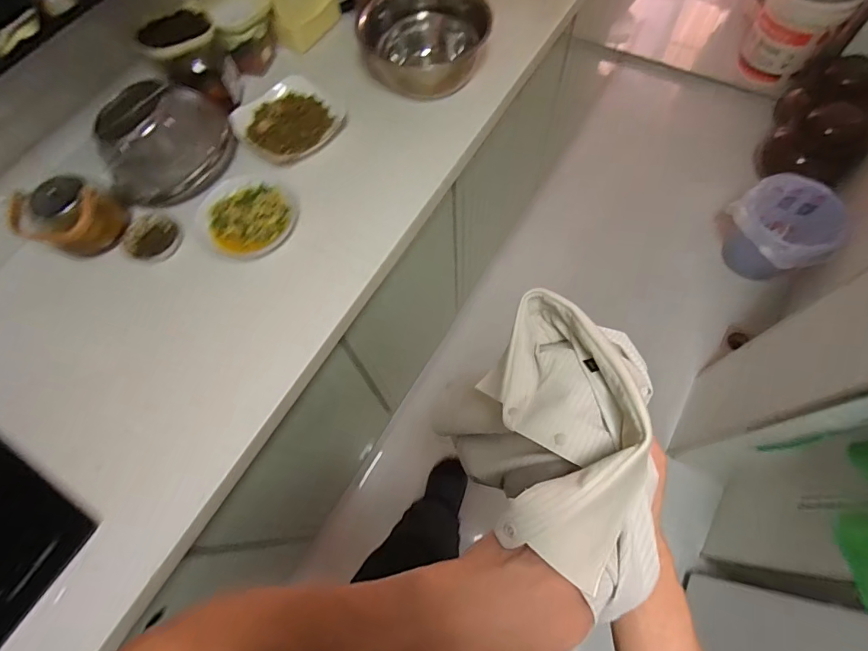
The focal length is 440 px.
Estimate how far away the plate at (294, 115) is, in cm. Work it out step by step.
Edges: (251, 147), (327, 99)
Physical span ≈ 17.3 cm
Apparent span = √((327 - 251)² + (147 - 99)²) = 90 px
Depth = focal length × physical span / apparent span = 440 × 17.3 / 90 = 84.6 cm
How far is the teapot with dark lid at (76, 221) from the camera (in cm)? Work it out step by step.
Edges: (12, 194), (124, 232)
Physical span ≈ 20.4 cm
Apparent span = √((124 - 12)² + (232 - 194)²) = 118 px
Depth = focal length × physical span / apparent span = 440 × 20.4 / 118 = 76.1 cm
